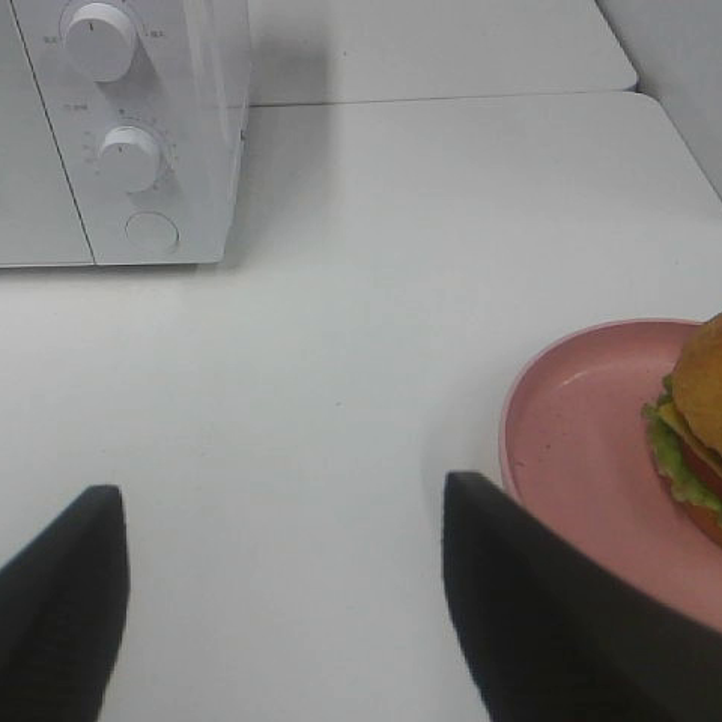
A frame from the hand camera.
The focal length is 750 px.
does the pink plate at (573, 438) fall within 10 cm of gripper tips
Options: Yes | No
No
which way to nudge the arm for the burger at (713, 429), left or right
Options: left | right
right
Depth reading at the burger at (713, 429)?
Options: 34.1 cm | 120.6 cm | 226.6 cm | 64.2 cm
34.1 cm
